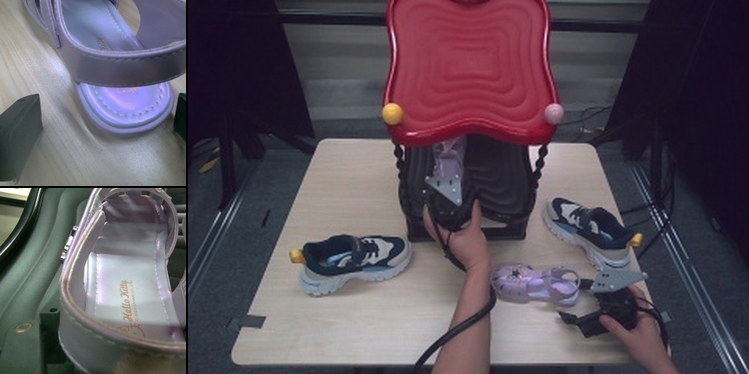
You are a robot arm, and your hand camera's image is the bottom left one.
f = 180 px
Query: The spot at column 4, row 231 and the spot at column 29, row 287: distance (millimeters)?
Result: 1225
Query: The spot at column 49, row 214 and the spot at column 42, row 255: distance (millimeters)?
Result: 54
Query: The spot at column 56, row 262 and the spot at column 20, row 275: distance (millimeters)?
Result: 29
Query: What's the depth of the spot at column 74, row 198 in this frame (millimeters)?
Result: 206
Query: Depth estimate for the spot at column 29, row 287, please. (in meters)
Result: 0.136
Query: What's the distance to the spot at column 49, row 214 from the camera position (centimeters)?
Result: 18.5
